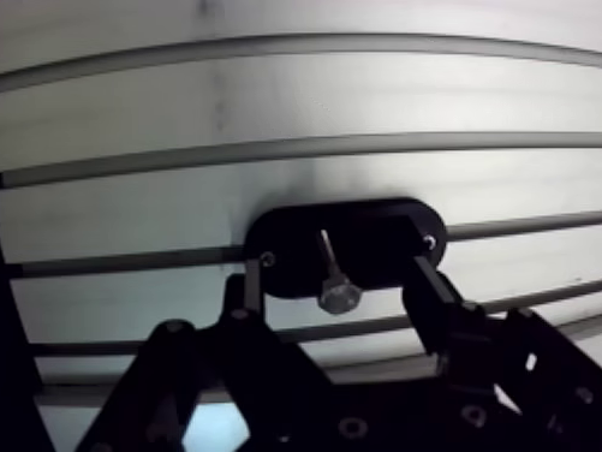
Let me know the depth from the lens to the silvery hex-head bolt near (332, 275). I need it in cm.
Approx. 18.9 cm.
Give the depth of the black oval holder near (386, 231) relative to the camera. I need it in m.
Approx. 0.223 m.
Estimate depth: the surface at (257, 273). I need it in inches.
Approx. 6.4 in.
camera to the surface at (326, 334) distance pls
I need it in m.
Approx. 0.251 m.
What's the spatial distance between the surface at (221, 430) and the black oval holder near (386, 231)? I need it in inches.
Approx. 5.8 in.
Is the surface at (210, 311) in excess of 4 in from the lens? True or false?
True.
